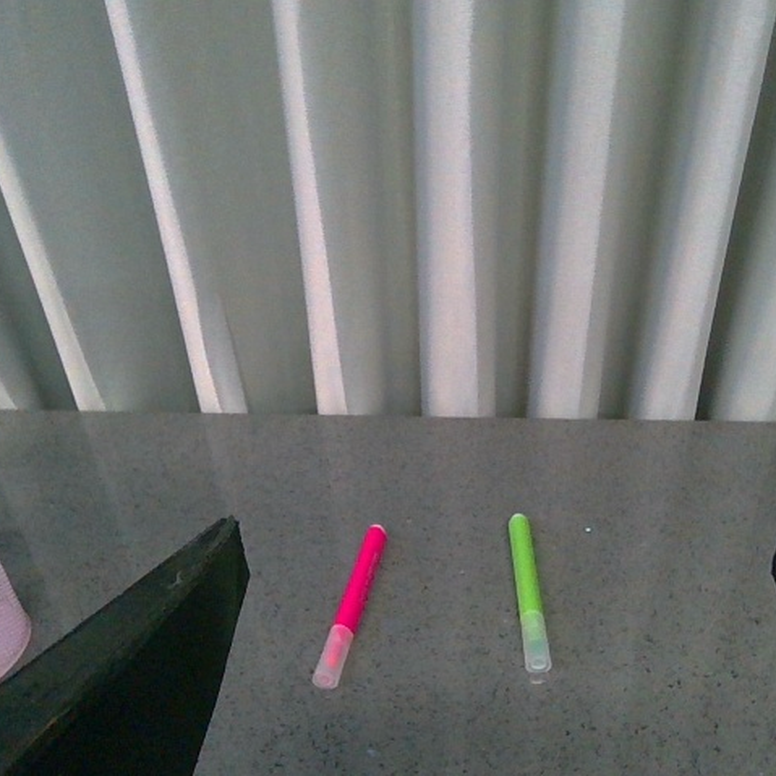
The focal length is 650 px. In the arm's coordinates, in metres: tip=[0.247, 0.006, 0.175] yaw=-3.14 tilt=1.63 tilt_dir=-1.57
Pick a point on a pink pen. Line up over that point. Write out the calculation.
Pink pen: pixel (353, 601)
Going straight down, the gripper lands: below the picture
Offset right in the picture ≈ -0.079 m
Offset up in the picture ≈ 0.242 m
Picture right, in the arm's axes = (cos(yaw), sin(yaw)) = (cos(-3.14), sin(-3.14)) = (-1.000, -0.002)
Picture up, in the arm's axes = (-sin(yaw), cos(yaw)) = (0.002, -1.000)
Move = offset right × picture right + offset up × picture up = -0.079 × (-1.000, -0.002) + 0.242 × (0.002, -1.000) = (0.079, -0.242) m
Goal = tip + move = (0.247, 0.006) + (0.079, -0.242) = (0.326, -0.236) m
Length of the move = √(0.079² + (-0.242)²) = 0.255 m
Already lined up (within 0.02 m)? 0.255 ≥ 0.02, so no
